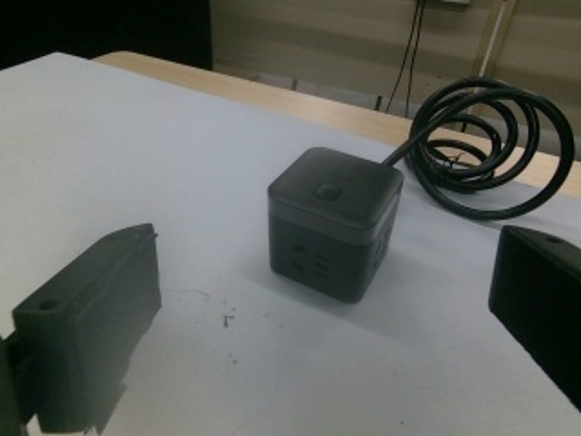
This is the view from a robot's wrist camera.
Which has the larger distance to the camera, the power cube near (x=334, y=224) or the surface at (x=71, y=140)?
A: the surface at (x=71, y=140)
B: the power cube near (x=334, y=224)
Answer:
A
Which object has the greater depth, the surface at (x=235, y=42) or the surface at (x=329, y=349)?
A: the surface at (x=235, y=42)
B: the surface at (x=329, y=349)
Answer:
A
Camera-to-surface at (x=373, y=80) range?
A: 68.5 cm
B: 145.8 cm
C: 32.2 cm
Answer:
B
